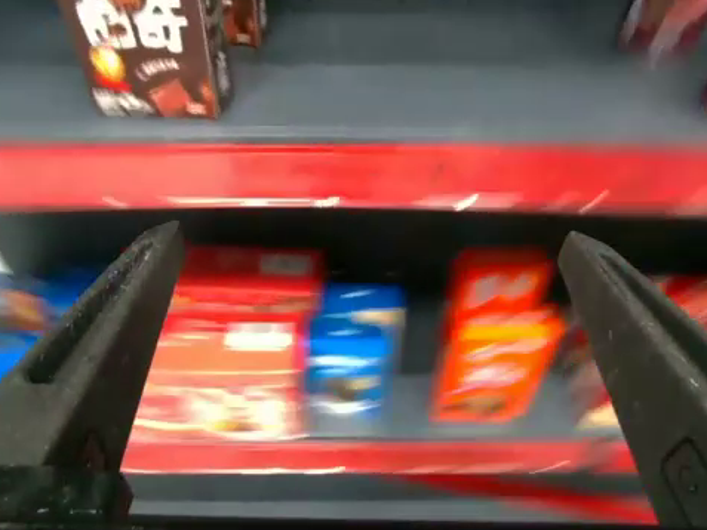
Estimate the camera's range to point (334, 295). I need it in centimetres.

About 62.1 centimetres.

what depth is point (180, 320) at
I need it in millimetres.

About 557 millimetres.

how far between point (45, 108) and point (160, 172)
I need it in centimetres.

About 11.3 centimetres.

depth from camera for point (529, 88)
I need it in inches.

About 15.4 inches.

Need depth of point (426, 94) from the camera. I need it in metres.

About 0.376 metres.

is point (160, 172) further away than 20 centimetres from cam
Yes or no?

Yes.

